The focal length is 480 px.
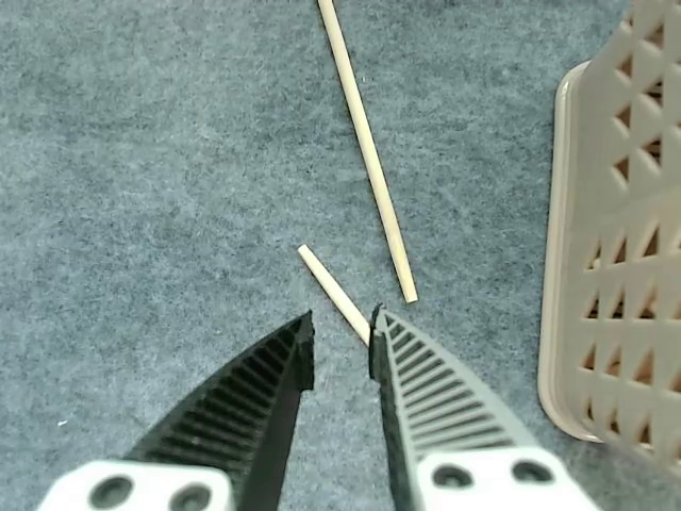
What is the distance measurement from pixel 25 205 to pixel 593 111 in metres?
0.221

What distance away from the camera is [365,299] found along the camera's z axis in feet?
0.607

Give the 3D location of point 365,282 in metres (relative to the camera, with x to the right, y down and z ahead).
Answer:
(0.010, 0.010, 0.186)

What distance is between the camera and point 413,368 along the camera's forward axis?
0.104m

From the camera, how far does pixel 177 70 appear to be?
20.3 cm

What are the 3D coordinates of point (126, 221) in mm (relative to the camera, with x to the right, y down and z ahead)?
(-87, -14, 196)

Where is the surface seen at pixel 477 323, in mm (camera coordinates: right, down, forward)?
(52, 25, 181)

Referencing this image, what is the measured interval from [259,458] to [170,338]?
4.51 inches

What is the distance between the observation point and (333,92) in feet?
0.645

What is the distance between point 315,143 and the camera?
19.4 cm

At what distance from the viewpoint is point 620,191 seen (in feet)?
0.444

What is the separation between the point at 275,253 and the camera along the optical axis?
0.622ft

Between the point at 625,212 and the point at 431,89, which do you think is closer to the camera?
the point at 625,212

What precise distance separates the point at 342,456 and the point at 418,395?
9.5cm

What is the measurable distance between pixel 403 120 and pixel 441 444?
14.0cm

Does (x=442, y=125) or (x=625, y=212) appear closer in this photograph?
(x=625, y=212)

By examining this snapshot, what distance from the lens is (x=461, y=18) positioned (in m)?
0.197

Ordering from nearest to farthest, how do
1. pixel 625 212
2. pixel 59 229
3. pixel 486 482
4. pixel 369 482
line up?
pixel 486 482 < pixel 625 212 < pixel 369 482 < pixel 59 229

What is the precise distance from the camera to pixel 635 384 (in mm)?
116

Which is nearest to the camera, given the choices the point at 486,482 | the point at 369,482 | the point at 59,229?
the point at 486,482

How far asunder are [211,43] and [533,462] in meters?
0.196

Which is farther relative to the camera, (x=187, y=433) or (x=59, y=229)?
(x=59, y=229)
